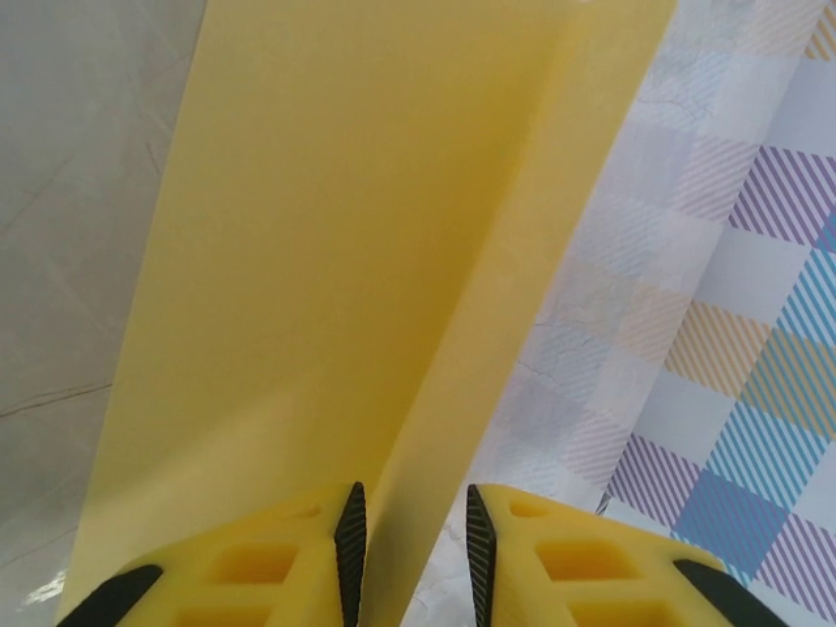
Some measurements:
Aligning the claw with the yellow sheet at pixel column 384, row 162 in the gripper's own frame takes 1 cm to the left and 5 cm up.
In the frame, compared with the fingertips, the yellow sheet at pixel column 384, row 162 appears higher.
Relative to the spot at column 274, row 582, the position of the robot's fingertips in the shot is higher.
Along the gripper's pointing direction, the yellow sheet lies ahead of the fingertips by 5 cm.
